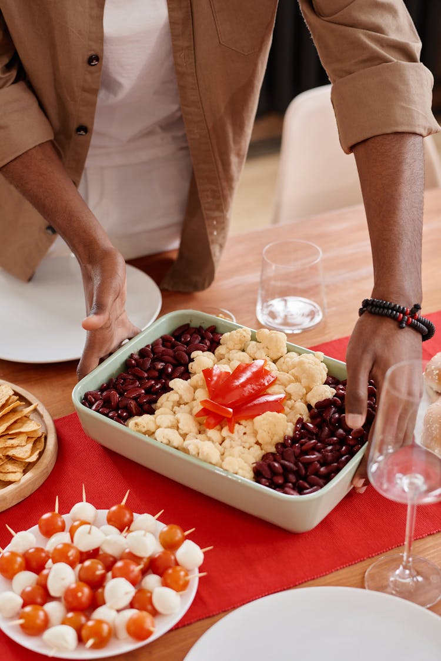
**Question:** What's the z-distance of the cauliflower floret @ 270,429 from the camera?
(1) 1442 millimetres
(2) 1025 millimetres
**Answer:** (2)

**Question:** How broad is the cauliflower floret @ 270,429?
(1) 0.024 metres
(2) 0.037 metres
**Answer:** (2)

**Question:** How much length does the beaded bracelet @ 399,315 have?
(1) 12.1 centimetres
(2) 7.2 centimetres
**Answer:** (2)

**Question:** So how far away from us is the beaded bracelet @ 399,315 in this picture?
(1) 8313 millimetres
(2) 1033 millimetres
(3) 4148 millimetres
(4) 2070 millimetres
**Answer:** (2)

